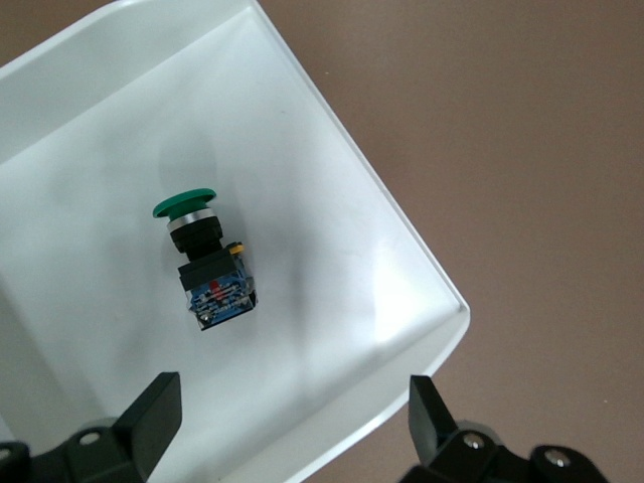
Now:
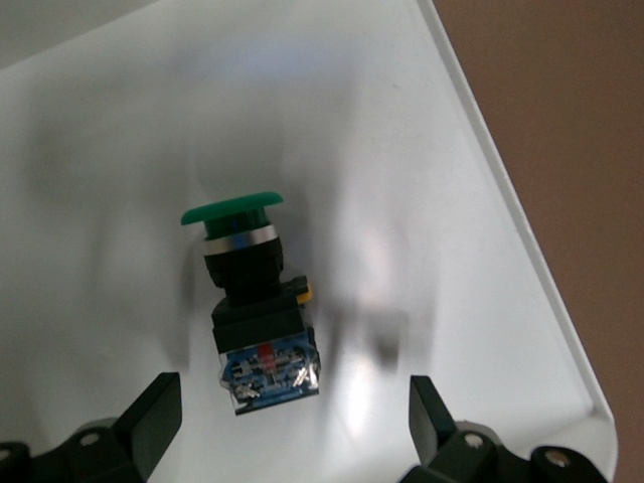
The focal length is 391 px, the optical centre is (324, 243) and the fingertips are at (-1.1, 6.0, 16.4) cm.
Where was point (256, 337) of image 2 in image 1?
[207, 278]
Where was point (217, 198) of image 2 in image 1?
[172, 195]
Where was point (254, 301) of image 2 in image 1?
[203, 255]
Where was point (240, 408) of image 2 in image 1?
[204, 325]
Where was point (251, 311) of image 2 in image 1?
[201, 261]
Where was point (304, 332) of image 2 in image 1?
[237, 270]
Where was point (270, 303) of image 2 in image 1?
[213, 255]
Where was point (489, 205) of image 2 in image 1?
[358, 177]
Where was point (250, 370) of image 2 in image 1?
[206, 300]
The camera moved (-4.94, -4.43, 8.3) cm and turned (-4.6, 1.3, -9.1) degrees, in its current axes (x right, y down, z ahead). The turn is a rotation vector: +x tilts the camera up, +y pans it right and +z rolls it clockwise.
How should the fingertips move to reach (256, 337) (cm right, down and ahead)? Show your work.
Match in image 1: (207, 278)
Lens distortion: small
Without the rotation = (207, 278) rotated by (4.6, -1.3, 9.1) degrees = (196, 227)
Shift in y = 227 - 337 = -110 px
Pixels from centre = 227 - 243 = -16 px
Depth = (focal length * move down - pixels from centre * move ahead) / shift = (391 * (-4.43) - (-16) * 8.3) / (-110) = (-1732.13 - (-132.8)) / (-110) = -1599.33 / (-110) = 14.5 cm
Right of the camera = (x - centre x) * depth / focal length = (256 - 324) * 14.5 / 391 = -2.5 cm
Down from the camera = (y - centre y) * depth / focal length = (337 - 243) * 14.5 / 391 = 3.5 cm
Offset = (right, down, depth) - fingertips = (-2.5, 3.5, 14.5) - (-1.1, 6.0, 16.4) = (-1.4, -2.5, -1.9) cm
Between the fingers? no
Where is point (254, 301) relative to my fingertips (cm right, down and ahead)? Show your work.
Match in image 1: (203, 255)
Lens distortion: small
Without the rotation = (203, 255) rotated by (4.6, -1.3, 9.1) degrees = (195, 203)
Shift in y = 203 - 301 = -98 px
Pixels from centre = 203 - 243 = -40 px
Depth = (focal length * move down - pixels from centre * move ahead) / shift = (391 * (-4.43) - (-40) * 8.3) / (-98) = (-1732.13 - (-332)) / (-98) = -1400.13 / (-98) = 14.3 cm
Right of the camera = (x - centre x) * depth / focal length = (254 - 324) * 14.3 / 391 = -2.6 cm
Down from the camera = (y - centre y) * depth / focal length = (301 - 243) * 14.3 / 391 = 2.1 cm
Offset = (right, down, depth) - fingertips = (-2.6, 2.1, 14.3) - (-1.1, 6.0, 16.4) = (-1.5, -3.9, -2.1) cm
Between the fingers? no
